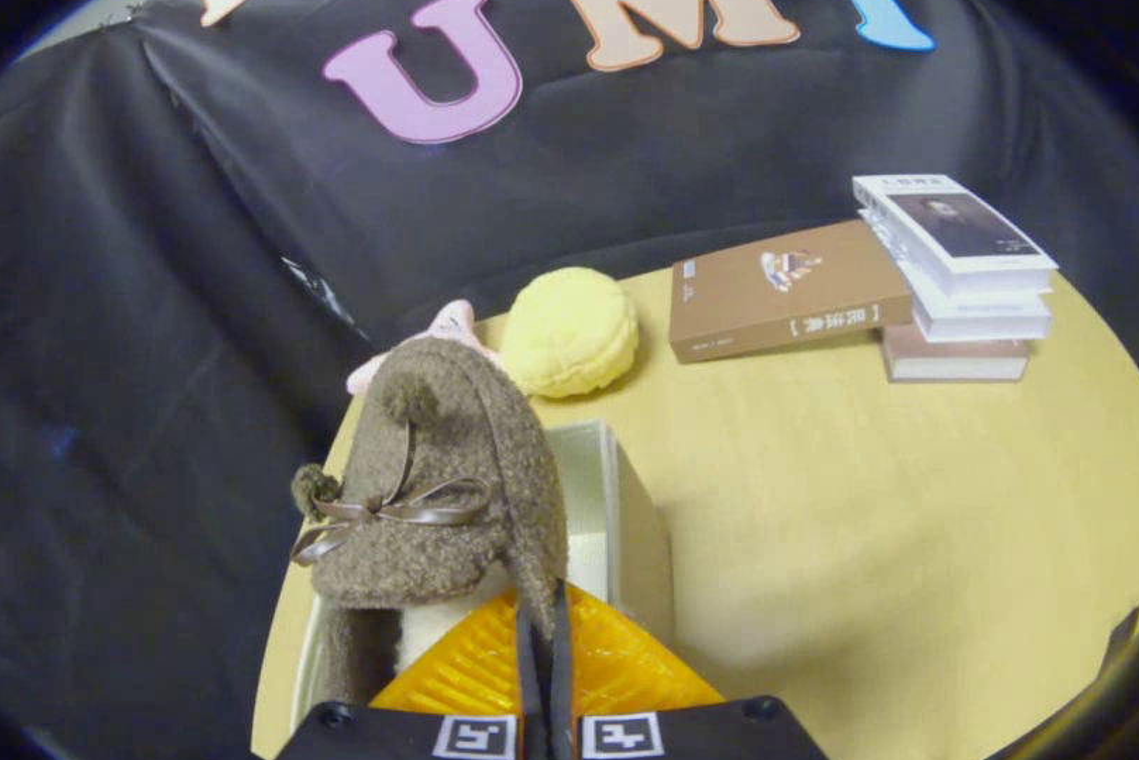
Suppose the image is rotated so its right edge becomes the top edge. Would the brown book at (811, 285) be below or above the brown fuzzy shoe?
Answer:
above
Pulling the brown book toward the side edge of the photo it's closest to: left or right?
Answer:
right
